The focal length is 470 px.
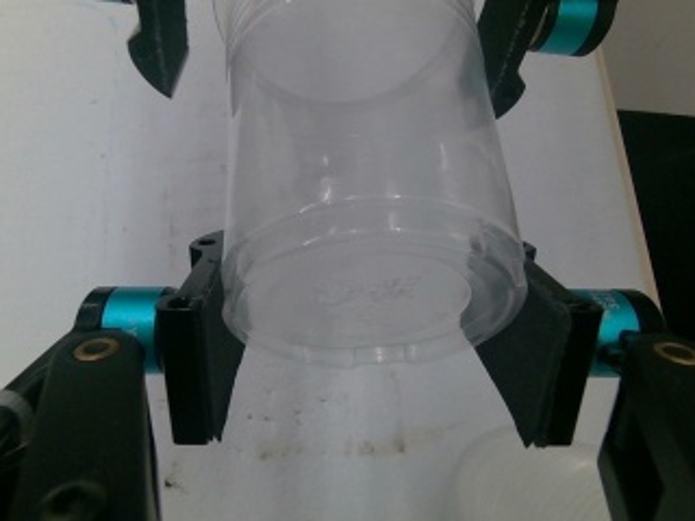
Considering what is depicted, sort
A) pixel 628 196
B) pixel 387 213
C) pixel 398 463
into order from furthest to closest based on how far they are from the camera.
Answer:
pixel 628 196, pixel 398 463, pixel 387 213

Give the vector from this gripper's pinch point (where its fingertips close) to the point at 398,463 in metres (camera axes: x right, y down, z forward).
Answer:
(0.024, 0.095, 0.126)

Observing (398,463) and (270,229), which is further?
(398,463)

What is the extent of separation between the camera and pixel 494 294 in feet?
0.291

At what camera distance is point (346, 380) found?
248mm

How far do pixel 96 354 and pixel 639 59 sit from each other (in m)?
1.273

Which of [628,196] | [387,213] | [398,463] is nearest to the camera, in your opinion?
[387,213]

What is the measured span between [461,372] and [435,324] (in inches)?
6.59

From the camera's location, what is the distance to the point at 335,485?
23.6cm

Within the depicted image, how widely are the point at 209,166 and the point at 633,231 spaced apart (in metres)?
0.246

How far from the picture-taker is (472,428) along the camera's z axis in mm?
246

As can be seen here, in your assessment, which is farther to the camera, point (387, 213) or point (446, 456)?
point (446, 456)

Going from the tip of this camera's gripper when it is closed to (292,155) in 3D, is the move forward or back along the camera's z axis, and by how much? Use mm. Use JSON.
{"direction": "back", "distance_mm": 27}

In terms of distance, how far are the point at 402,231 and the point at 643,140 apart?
1.782 feet

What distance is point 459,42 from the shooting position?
9.5cm

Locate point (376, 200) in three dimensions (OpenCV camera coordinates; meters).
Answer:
(0.005, -0.010, 0.081)

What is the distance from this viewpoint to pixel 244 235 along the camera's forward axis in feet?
0.284

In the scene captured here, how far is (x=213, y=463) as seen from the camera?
23.6cm

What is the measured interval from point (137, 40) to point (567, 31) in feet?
0.303

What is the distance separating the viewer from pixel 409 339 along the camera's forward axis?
102 millimetres

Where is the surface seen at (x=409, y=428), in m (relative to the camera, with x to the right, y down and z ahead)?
(0.031, 0.086, 0.245)

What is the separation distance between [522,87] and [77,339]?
95mm

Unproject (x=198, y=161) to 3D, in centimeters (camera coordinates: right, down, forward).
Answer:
(-8.9, -5.9, 27.5)

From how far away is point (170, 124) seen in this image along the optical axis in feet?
0.920

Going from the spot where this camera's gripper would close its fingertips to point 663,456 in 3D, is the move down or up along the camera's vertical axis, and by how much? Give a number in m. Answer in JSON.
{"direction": "down", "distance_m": 0.017}

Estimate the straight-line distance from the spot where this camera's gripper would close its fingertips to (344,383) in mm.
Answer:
146

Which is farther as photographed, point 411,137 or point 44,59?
point 44,59
